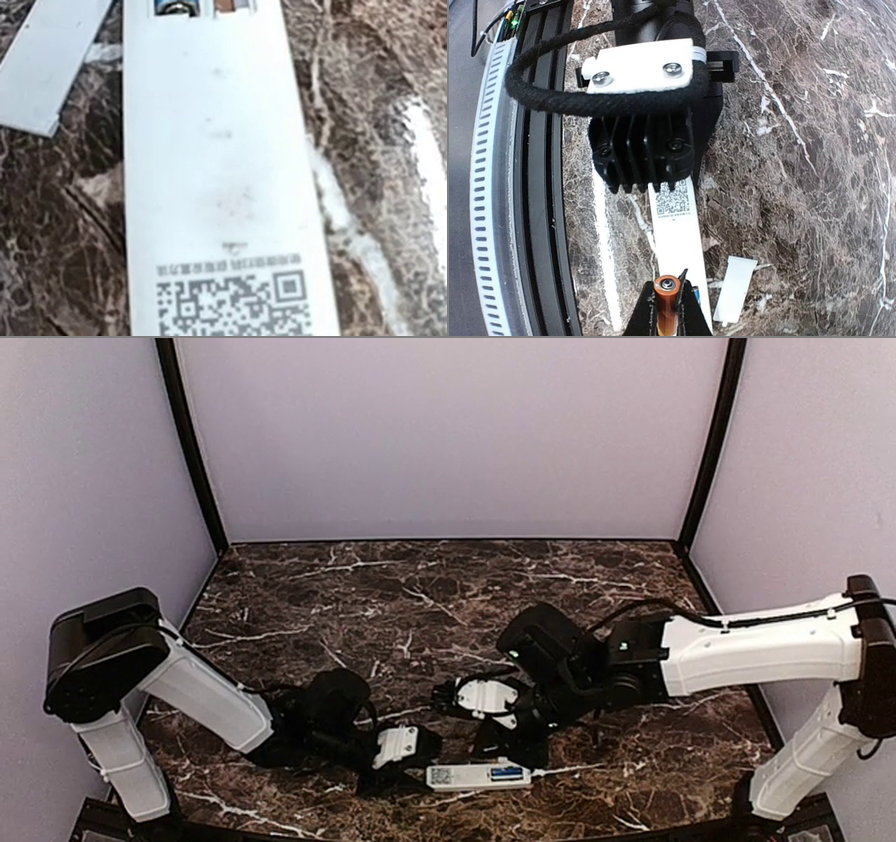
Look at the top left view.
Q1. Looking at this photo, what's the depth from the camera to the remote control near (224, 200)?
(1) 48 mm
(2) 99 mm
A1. (2)

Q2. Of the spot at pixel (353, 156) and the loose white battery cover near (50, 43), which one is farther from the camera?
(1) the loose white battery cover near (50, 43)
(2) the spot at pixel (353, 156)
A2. (1)

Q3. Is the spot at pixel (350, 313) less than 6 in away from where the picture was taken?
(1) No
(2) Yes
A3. (2)

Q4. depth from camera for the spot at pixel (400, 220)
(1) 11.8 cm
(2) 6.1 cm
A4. (1)

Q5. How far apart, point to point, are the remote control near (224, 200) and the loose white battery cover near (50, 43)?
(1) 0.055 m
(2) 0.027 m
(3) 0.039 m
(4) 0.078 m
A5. (4)

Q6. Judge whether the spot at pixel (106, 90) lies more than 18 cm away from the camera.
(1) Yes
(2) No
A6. (2)

